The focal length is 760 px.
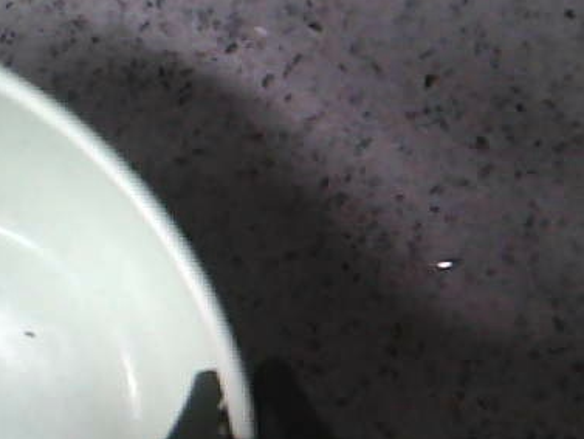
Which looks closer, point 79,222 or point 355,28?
point 79,222

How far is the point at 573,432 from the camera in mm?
154

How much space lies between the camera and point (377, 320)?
0.157 metres

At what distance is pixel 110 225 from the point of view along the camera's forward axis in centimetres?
13.1

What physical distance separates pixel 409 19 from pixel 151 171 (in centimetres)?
6.2

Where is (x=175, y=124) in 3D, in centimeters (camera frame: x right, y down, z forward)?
(-2.5, -2.0, 16.0)

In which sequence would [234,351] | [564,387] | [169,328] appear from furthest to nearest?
1. [564,387]
2. [169,328]
3. [234,351]

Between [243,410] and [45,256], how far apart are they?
0.066 m

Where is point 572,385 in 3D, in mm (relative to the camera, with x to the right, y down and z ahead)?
(54, 32, 154)

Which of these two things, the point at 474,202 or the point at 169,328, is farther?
the point at 474,202

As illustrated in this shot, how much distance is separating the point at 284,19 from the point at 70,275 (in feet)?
0.224

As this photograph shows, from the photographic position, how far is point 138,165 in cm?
16.1

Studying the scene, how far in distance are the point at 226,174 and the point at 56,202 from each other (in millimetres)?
38

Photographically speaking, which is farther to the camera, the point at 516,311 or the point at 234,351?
the point at 516,311

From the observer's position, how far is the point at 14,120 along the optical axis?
0.121 m

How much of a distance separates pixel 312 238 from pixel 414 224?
2.1cm

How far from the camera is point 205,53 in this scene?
0.525 ft

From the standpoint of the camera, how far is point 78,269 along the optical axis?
0.476 ft

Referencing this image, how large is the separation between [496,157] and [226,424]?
0.087 m

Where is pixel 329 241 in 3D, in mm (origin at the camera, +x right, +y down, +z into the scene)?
(8, 4, 158)

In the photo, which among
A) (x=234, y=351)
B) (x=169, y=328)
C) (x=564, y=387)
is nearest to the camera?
(x=234, y=351)

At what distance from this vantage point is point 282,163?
159 millimetres

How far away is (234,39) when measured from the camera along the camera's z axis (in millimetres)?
160
